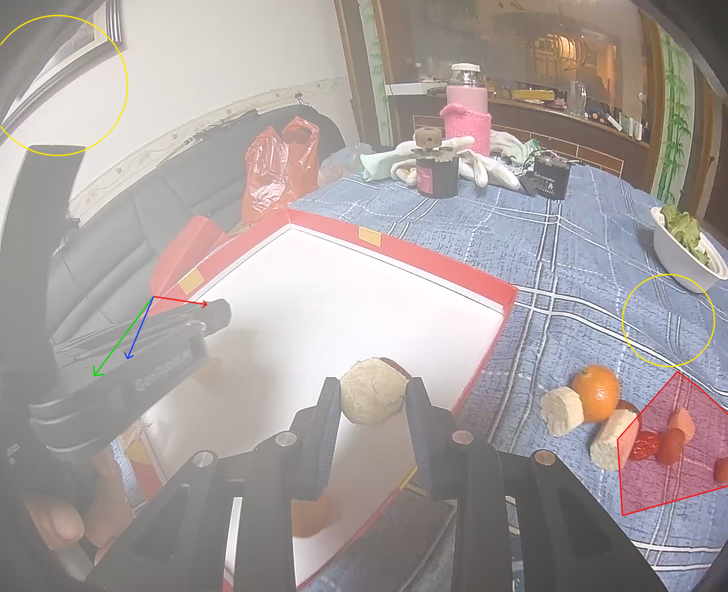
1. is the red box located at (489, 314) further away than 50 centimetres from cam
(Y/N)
N
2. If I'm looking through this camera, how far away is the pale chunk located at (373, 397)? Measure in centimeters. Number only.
10.4
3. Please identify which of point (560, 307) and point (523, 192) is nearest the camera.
point (560, 307)
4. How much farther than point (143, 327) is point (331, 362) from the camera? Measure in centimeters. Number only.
5.7
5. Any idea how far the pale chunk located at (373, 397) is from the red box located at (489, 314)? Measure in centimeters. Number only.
12.7
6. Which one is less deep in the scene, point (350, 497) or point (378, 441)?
point (350, 497)
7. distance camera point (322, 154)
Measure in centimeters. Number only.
112.9
